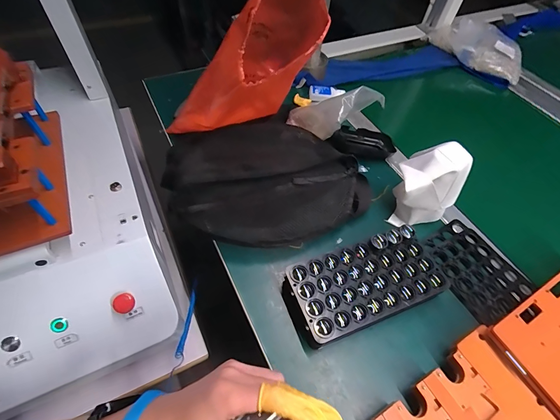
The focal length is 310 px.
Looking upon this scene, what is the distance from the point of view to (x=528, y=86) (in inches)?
28.98

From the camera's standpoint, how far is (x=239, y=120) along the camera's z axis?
536mm

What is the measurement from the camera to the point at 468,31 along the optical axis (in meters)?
0.807

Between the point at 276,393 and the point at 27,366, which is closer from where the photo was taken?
the point at 276,393

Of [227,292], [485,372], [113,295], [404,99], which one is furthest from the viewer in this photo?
[404,99]

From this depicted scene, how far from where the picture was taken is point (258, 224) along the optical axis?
471 millimetres

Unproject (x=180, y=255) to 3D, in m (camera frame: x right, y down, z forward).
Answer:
(-0.204, 0.094, 0.632)

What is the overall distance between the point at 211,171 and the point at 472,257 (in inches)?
16.22

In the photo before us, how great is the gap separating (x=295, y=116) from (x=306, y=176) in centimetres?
15.0

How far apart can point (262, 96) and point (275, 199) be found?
0.620 feet

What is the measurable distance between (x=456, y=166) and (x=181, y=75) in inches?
21.61

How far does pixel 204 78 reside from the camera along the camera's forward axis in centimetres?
44.9

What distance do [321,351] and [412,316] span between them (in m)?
0.135

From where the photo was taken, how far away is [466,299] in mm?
423

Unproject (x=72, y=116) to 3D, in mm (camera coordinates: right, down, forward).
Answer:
(-452, -203, 668)

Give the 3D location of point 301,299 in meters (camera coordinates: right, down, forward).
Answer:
(0.026, 0.109, 0.373)

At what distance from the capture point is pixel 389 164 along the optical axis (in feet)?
1.869

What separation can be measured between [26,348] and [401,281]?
0.520m

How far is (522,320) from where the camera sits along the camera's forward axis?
35.4cm

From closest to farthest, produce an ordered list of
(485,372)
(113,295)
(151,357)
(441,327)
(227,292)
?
(485,372) → (441,327) → (113,295) → (151,357) → (227,292)

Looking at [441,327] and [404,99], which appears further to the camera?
[404,99]

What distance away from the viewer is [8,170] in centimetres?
32.8
